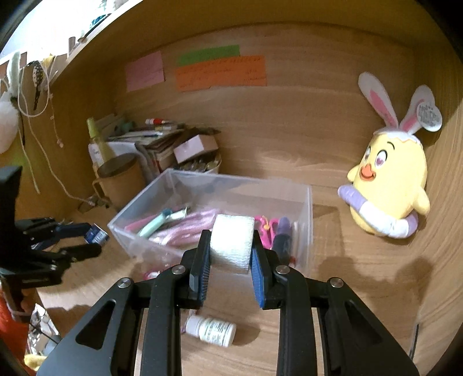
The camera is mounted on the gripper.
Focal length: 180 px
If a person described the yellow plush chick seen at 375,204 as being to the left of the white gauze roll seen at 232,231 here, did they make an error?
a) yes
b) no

a) yes

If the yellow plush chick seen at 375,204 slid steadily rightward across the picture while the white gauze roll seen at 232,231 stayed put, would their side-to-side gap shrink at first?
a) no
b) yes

a) no

